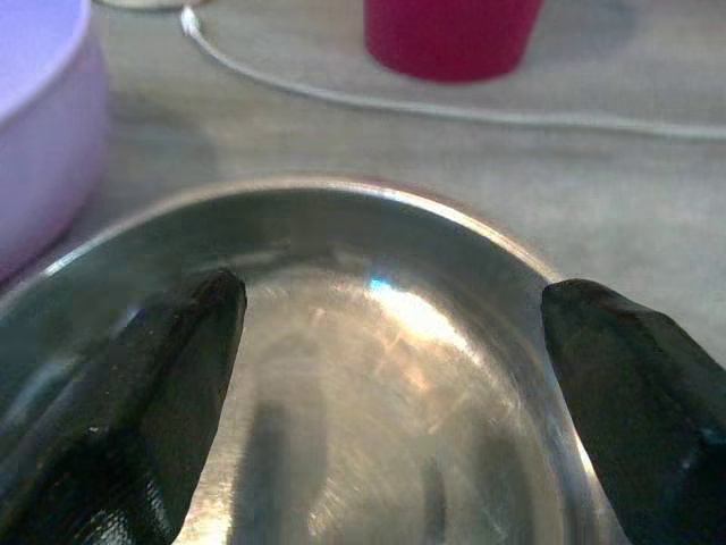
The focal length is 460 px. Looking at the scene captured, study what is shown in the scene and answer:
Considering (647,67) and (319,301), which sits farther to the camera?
(647,67)

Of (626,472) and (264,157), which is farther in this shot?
(264,157)

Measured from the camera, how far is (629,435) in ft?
0.225

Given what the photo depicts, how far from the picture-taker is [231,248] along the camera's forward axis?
139 mm

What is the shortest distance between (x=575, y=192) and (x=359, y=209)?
0.091 meters

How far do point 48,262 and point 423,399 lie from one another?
0.109 metres

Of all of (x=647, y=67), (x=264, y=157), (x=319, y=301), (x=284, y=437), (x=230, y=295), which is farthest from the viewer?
(x=647, y=67)

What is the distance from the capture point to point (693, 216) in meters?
0.166

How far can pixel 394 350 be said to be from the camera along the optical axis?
0.439 ft

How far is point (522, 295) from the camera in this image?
0.126 m

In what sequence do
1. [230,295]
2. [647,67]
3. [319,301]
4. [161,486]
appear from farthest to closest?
[647,67], [319,301], [230,295], [161,486]

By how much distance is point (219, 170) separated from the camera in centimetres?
17.8

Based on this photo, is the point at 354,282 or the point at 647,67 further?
the point at 647,67

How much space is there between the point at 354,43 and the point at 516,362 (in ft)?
0.608

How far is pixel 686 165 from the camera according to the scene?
18.3cm

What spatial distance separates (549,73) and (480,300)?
14.8 centimetres

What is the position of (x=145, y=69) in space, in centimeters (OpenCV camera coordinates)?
(-10.4, -9.5, 21.9)

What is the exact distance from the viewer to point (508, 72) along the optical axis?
0.216 metres

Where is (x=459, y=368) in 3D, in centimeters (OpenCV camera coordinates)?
(2.8, 2.9, 13.0)

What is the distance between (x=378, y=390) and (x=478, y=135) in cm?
12.0

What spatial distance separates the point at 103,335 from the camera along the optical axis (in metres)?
0.127

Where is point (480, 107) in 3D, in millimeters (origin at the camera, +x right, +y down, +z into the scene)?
(53, -71, 204)

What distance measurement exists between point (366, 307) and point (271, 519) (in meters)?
0.062
